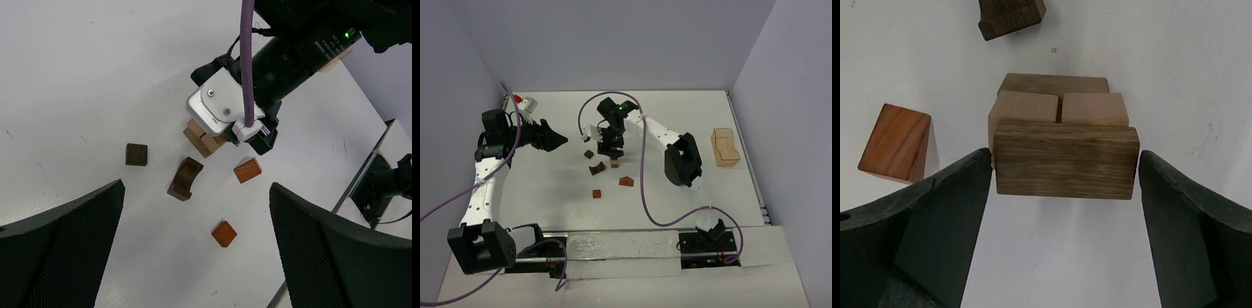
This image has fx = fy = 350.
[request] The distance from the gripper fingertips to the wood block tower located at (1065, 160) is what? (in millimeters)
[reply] 7 millimetres
